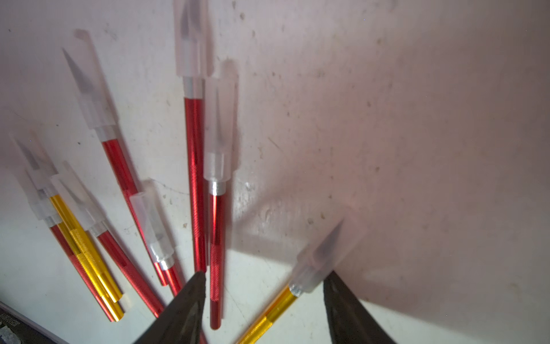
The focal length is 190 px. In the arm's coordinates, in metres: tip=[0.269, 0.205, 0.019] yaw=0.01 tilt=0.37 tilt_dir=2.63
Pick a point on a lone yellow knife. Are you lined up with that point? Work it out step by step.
Lone yellow knife: pixel (276, 307)
Going straight down, the gripper lands at: (273, 263)
Offset right in the picture ≈ 0.003 m
Offset up in the picture ≈ -0.025 m
Picture right, in the arm's axes = (cos(yaw), sin(yaw)) = (cos(0.01), sin(0.01)) = (1.000, 0.010)
Picture up, in the arm's axes = (-sin(yaw), cos(yaw)) = (-0.010, 1.000)
Move = offset right × picture right + offset up × picture up = 0.003 × (1.000, 0.010) + (-0.025) × (-0.010, 1.000) = (0.003, -0.025) m
New position = tip + move = (0.269, 0.205) + (0.003, -0.025) = (0.272, 0.180) m
Length of the move = √(0.003² + (-0.025)²) = 0.025 m
Lined up (within 0.02 m)? 0.025 ≥ 0.02, so no
